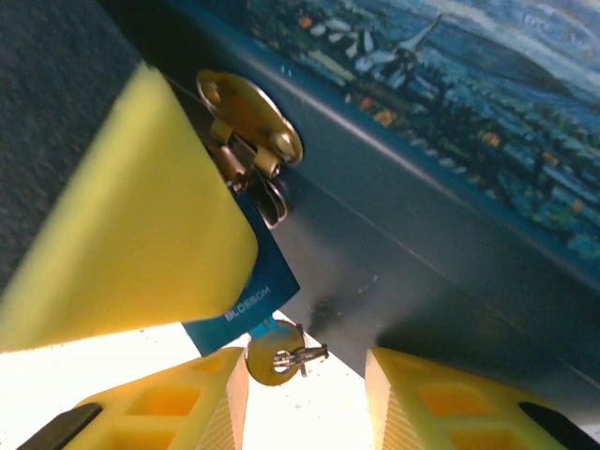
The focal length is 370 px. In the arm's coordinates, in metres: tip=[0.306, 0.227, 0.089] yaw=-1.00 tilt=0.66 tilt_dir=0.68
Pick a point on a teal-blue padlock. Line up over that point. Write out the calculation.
Teal-blue padlock: at (255, 292)
Spot straight below the gripper: (306, 365)
Offset right in the image ≈ -0.008 m
Offset up in the image ≈ 0.018 m
Image right, in the arm's axes = (cos(yaw), sin(yaw)) = (cos(-1.00), sin(-1.00)) = (0.540, -0.841)
Image up, in the arm's axes = (-sin(yaw), cos(yaw)) = (0.841, 0.540)
Move = offset right · image right + offset up · image up = -0.008 · (0.540, -0.841) + 0.018 · (0.841, 0.540) = (0.011, 0.016) m
Target = tip + move = (0.306, 0.227) + (0.011, 0.016) = (0.317, 0.243) m
Distance to move = √(0.011² + 0.016²) = 0.019 m
Lined up already (within 0.02 m)? 0.019 < 0.02, so yes
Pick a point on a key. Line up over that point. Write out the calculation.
Key: at (274, 356)
Spot straight below the gripper: (306, 365)
Offset right in the image ≈ -0.007 m
Offset up in the image ≈ 0.004 m
Image right, in the arm's axes = (cos(yaw), sin(yaw)) = (cos(-1.00), sin(-1.00)) = (0.540, -0.841)
Image up, in the arm's axes = (-sin(yaw), cos(yaw)) = (0.841, 0.540)
Move = offset right · image right + offset up · image up = -0.007 · (0.540, -0.841) + 0.004 · (0.841, 0.540) = (0.000, 0.008) m
Target = tip + move = (0.306, 0.227) + (0.000, 0.008) = (0.306, 0.235) m
Distance to move = √(0.000² + 0.008²) = 0.008 m
Lined up already (within 0.02 m)? 0.008 < 0.02, so yes
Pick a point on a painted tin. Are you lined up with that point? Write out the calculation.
Painted tin: at (450, 141)
Spot straight below the gripper: (306, 365)
Offset right in the image ≈ 0.023 m
Offset up in the image ≈ 0.036 m
Image right, in the arm's axes = (cos(yaw), sin(yaw)) = (cos(-1.00), sin(-1.00)) = (0.540, -0.841)
Image up, in the arm's axes = (-sin(yaw), cos(yaw)) = (0.841, 0.540)
Move = offset right · image right + offset up · image up = 0.023 · (0.540, -0.841) + 0.036 · (0.841, 0.540) = (0.043, 0.000) m
Target = tip + move = (0.306, 0.227) + (0.043, 0.000) = (0.349, 0.227) m
Distance to move = √(0.043² + 0.000²) = 0.043 m
Lined up (within 0.02 m)? 0.043 ≥ 0.02, so no
